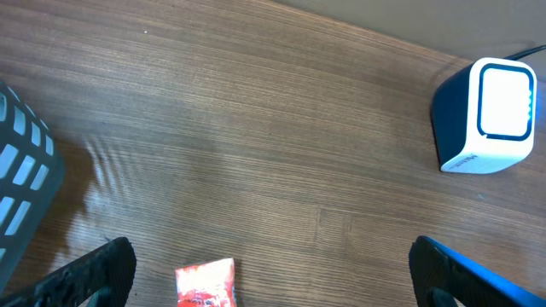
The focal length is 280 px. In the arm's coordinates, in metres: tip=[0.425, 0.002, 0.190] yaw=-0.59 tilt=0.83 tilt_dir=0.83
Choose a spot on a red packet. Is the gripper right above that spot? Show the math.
Red packet: at (206, 282)
Where the gripper would land: (239, 255)
Gap right in the picture ≈ -0.029 m
Gap up in the picture ≈ -0.023 m
Picture right, in the arm's axes = (cos(yaw), sin(yaw)) = (cos(-0.59), sin(-0.59)) = (0.831, -0.556)
Picture up, in the arm's axes = (-sin(yaw), cos(yaw)) = (0.556, 0.831)
Move = gap right × picture right + gap up × picture up = -0.029 × (0.831, -0.556) + (-0.023) × (0.556, 0.831) = (-0.037, -0.003) m
Target = tip + move = (0.425, 0.002) + (-0.037, -0.003) = (0.388, -0.001) m
Distance to move = √((-0.037)² + (-0.003)²) = 0.037 m
Lined up (within 0.02 m)? 0.037 ≥ 0.02, so no
